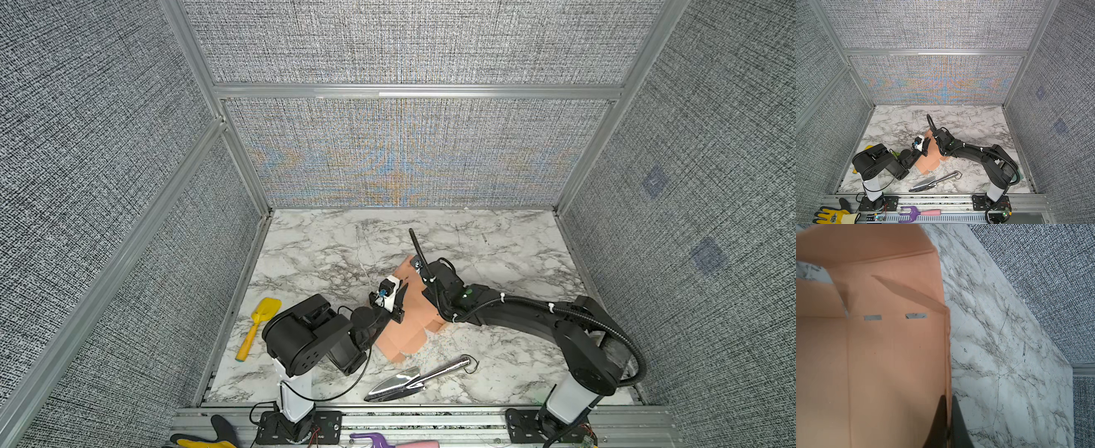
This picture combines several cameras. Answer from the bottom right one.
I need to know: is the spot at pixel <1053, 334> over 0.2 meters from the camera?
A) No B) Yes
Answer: B
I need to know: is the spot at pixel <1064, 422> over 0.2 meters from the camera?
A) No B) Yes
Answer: B
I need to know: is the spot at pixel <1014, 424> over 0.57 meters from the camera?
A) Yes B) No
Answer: B
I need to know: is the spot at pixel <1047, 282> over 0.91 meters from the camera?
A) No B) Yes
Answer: A
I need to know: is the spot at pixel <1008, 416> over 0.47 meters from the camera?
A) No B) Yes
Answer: A
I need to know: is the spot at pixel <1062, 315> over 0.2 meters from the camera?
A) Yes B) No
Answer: A
